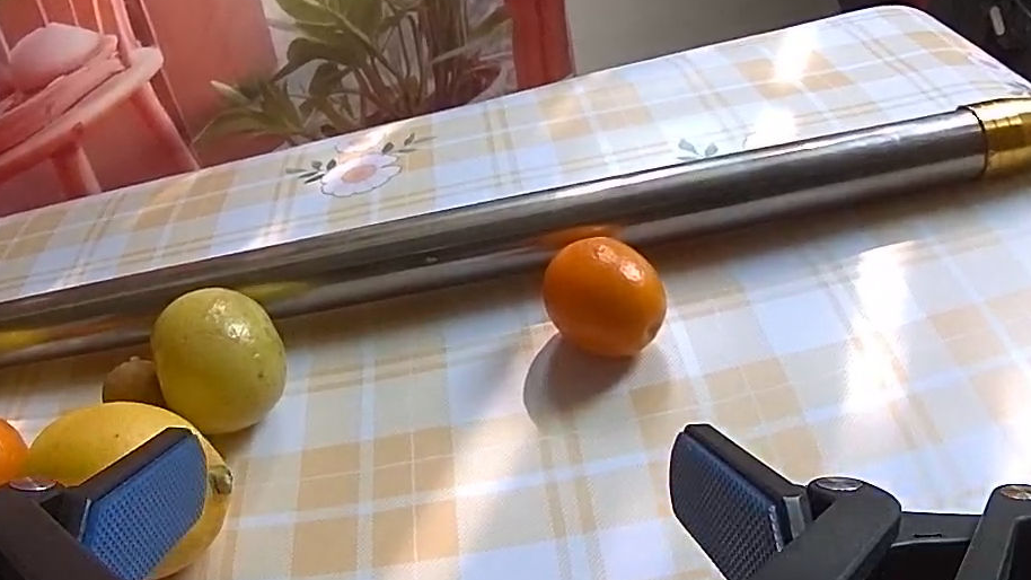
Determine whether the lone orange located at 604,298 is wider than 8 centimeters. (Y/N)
N.

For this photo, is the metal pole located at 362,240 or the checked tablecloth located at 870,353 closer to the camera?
The nearer one is the checked tablecloth.

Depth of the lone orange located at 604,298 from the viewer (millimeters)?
254 millimeters from the camera.

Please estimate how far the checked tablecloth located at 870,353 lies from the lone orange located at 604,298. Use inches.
It comes to 3.5 inches.

